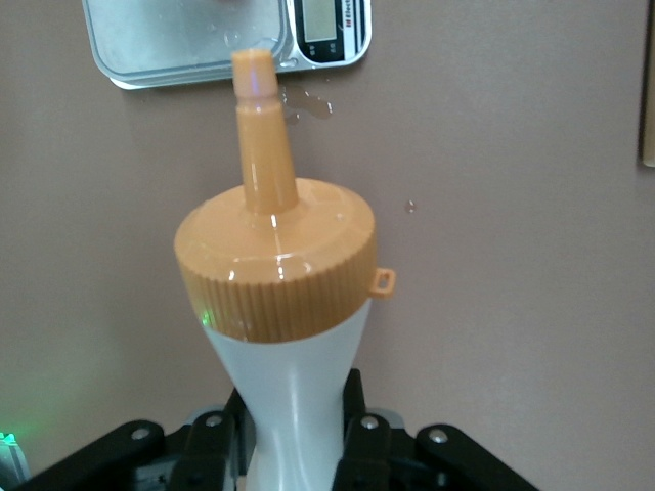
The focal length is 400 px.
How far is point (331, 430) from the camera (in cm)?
12.1
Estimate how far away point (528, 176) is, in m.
0.289
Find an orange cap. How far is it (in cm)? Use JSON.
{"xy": [276, 253], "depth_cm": 8.7}
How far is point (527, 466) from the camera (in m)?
0.347
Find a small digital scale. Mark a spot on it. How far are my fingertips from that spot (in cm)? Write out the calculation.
Where the fingertips would meet: at (304, 391), depth ≈ 16.4 cm
Small digital scale: at (148, 43), depth ≈ 27.8 cm
Forward = object depth - fingertip depth = 27.8 - 16.4 = 11.4 cm
Right of the fingertips ≈ -11.7 cm
Down from the fingertips ≈ -20.4 cm
Total distance = √(forward² + right² + down²) = √(11.4² + (-11.7)² + (-20.4)²) = 26.1 cm
